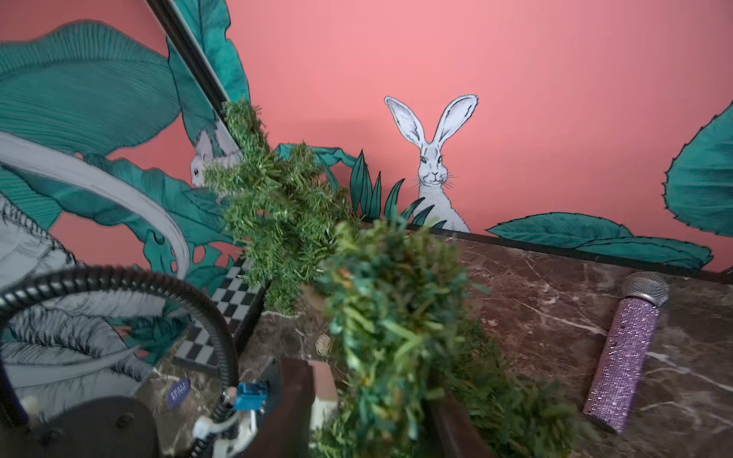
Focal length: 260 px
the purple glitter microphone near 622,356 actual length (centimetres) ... 23.3
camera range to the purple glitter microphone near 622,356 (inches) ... 13.7
